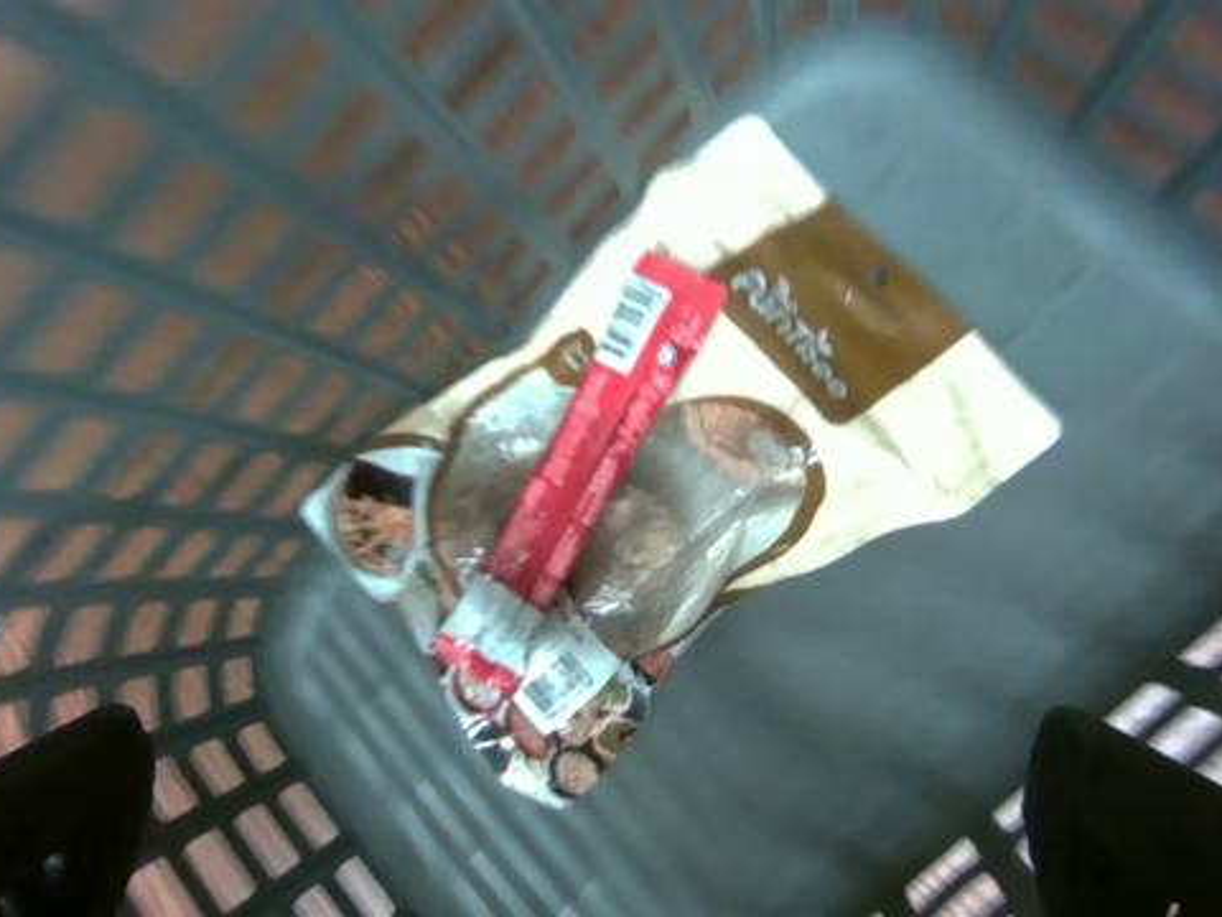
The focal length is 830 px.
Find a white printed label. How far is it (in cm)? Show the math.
Location: (645, 296)
Edges: (610, 365), (651, 283)
Size in pixels = sqrt((651 - 610)**2 + (365 - 283)**2) = 92 px
Actual size ~ 3.2 cm
Depth = focal length * actual size / size in pixels = 830 * 3.2 / 92 = 28.9 cm
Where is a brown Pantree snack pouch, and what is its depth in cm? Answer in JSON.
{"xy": [849, 421], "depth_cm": 26.8}
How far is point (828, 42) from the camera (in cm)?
28.9
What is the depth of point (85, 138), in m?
0.155
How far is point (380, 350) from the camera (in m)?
0.270
